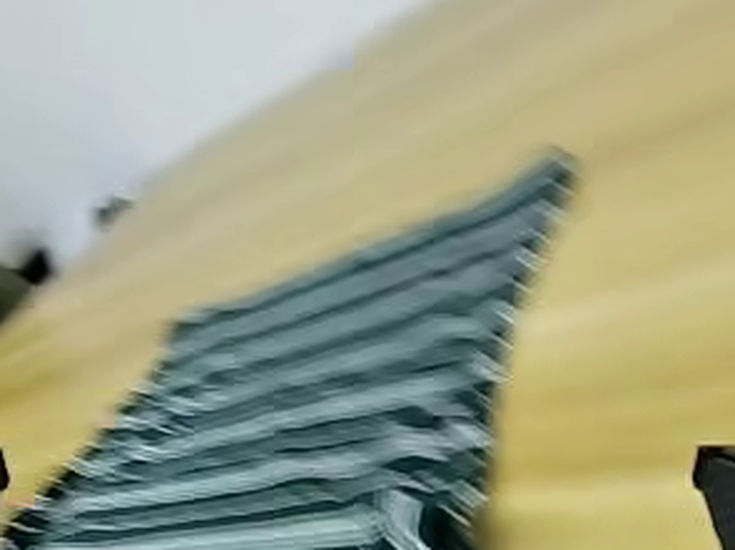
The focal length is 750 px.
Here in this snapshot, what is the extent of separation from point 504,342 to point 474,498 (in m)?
0.067

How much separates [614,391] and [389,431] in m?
0.083

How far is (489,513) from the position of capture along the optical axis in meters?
0.215

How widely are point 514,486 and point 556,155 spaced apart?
0.189 meters

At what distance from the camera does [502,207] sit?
0.353 meters

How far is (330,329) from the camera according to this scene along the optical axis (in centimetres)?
36.9

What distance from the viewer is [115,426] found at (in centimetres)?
44.7

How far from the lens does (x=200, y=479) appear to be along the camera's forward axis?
33.1cm

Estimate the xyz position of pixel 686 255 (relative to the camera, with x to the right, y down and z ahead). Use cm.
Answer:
(10.4, -0.6, 25.2)

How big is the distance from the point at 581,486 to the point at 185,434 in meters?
0.232

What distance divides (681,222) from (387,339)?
12.3 centimetres

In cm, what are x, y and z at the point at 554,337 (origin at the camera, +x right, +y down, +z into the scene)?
(6.4, 2.2, 25.8)

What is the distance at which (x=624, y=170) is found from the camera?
0.314m

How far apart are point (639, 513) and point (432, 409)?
9.2 cm

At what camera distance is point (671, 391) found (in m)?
0.212

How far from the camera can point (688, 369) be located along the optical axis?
0.215 m

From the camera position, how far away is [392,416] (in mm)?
276

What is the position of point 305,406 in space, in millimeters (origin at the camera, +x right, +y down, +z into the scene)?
(-27, 57, 323)
